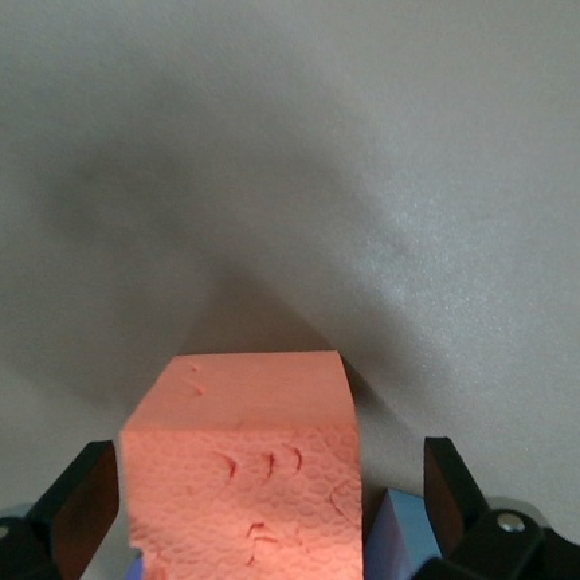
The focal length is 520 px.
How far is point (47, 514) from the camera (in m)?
0.113
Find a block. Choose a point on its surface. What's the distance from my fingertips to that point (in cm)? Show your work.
Where the fingertips would meet: pixel (271, 449), depth ~ 16.4 cm
Block: pixel (240, 442), depth ~ 12.2 cm
Forward = object depth - fingertip depth = 12.2 - 16.4 = -4.2 cm
Right of the fingertips ~ -0.4 cm
Down from the fingertips ~ -1.7 cm
Distance = sqrt(forward**2 + right**2 + down**2) = sqrt((-4.2)**2 + (-0.4)**2 + (-1.7)**2) = 4.5 cm
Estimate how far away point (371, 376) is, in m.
0.184
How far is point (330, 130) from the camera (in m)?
0.172
